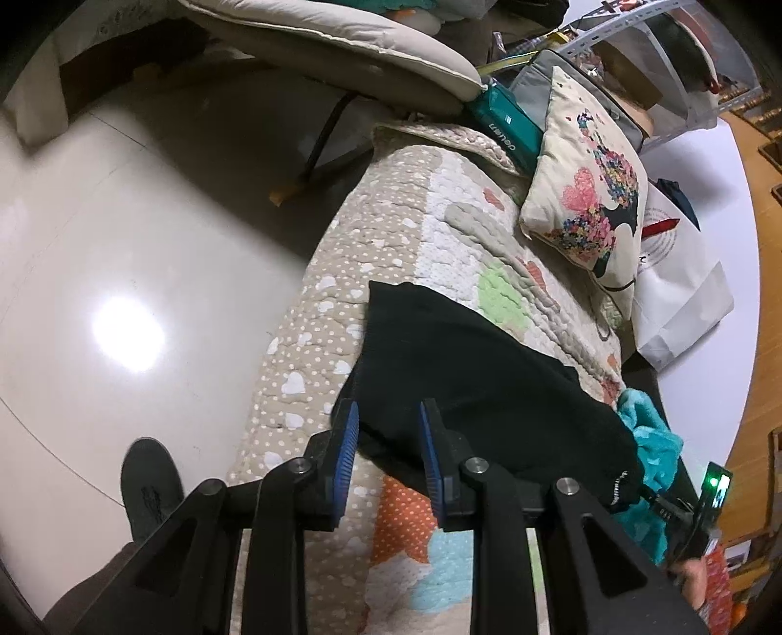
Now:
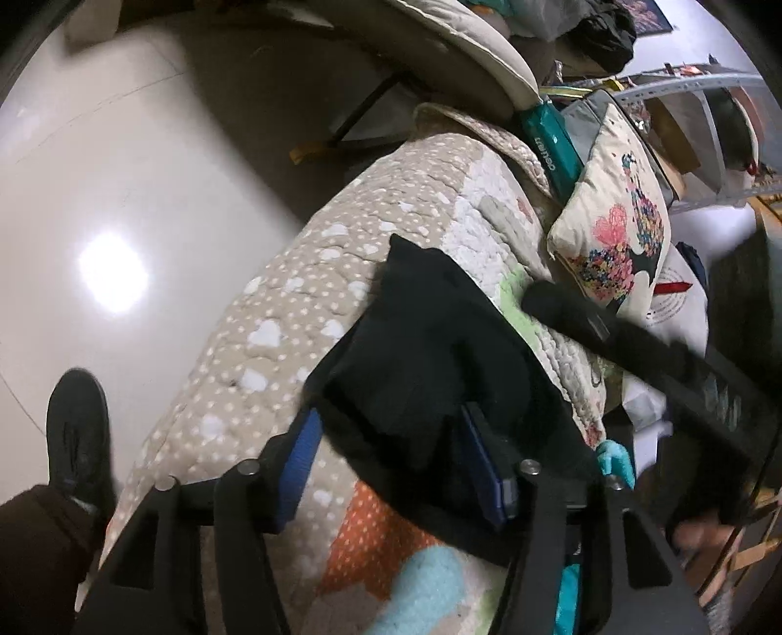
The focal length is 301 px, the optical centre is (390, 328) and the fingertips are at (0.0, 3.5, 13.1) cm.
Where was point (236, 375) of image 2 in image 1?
[280, 419]
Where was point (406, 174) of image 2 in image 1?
[374, 208]
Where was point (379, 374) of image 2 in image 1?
[379, 399]
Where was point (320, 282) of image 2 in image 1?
[324, 332]
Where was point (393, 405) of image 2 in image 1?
[396, 418]
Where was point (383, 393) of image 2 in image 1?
[387, 411]
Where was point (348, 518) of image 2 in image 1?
[382, 503]
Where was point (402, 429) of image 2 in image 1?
[404, 433]
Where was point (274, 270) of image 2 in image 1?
[286, 329]
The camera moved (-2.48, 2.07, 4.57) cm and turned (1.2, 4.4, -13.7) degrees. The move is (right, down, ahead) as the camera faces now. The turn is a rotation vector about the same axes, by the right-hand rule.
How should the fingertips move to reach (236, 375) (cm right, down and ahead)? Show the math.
In image 1: (280, 419)
Lens distortion: too large to triangulate
Estimated depth ≈ 12.9 cm
Right of the camera ≈ -7.3 cm
Down from the camera ≈ 2.2 cm
Offset = (right, down, depth) − fingertips = (-7.3, 2.2, 12.9) − (0.0, 3.5, 13.1) = (-7.3, -1.3, -0.2) cm
Between the fingers? no
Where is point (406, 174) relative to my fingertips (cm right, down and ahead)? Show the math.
In image 1: (374, 208)
Lens distortion: too large to triangulate
Estimated depth ≈ 25.0 cm
Right of the camera ≈ 1.5 cm
Down from the camera ≈ -14.1 cm
Offset = (right, down, depth) − fingertips = (1.5, -14.1, 25.0) − (0.0, 3.5, 13.1) = (1.5, -17.6, 11.9) cm
Between the fingers? no
